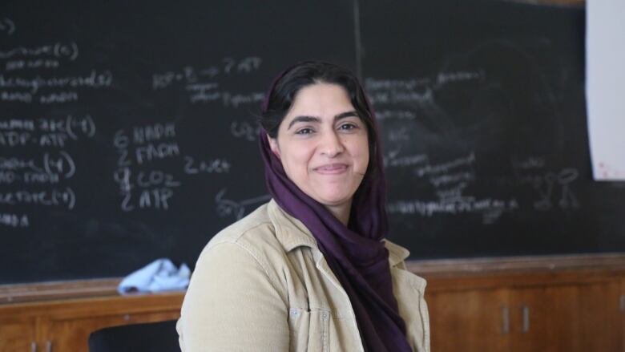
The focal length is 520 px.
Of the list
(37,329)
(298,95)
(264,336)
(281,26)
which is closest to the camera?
(264,336)

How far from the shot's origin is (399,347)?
135 centimetres

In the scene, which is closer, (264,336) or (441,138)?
(264,336)

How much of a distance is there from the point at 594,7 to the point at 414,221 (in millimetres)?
1655

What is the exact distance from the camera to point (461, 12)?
2.89 m

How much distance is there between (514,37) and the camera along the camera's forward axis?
2.96 metres

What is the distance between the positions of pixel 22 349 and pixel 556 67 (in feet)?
10.0

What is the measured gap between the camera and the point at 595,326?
2943mm

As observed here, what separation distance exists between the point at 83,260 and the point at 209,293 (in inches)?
61.6

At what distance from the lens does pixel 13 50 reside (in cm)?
228

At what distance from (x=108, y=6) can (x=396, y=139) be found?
154cm

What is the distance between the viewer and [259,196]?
8.45 feet

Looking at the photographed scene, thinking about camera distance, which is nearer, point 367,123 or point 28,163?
point 367,123

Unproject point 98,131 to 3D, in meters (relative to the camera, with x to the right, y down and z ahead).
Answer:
(-0.97, -0.20, 2.36)

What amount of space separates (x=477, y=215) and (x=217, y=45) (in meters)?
1.65

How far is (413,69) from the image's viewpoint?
280cm

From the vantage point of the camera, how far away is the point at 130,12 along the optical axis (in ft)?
7.93

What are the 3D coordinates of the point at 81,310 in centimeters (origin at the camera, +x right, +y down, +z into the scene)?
(-97, 57, 220)

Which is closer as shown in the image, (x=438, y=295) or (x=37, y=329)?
(x=37, y=329)

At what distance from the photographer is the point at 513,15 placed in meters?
2.96

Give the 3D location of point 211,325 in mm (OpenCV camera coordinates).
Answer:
(-192, 283, 991)

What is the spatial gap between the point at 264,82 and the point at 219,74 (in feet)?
0.73

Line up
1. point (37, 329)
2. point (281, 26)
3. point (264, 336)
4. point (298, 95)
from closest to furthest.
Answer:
point (264, 336)
point (298, 95)
point (37, 329)
point (281, 26)
